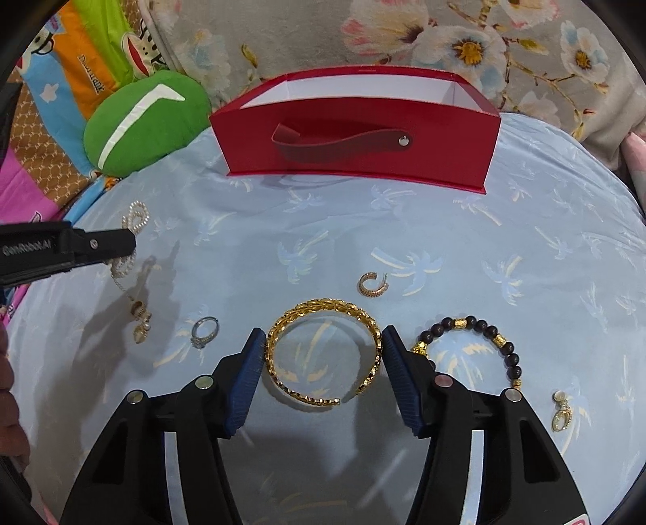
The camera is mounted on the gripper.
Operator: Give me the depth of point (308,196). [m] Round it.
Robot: Looks like 0.24m.
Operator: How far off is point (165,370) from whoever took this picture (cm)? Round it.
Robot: Close to 13cm.
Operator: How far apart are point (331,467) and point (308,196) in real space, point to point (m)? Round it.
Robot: Just about 0.23m.
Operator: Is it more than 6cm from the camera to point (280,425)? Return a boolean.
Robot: True
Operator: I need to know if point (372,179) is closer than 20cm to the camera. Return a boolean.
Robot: False
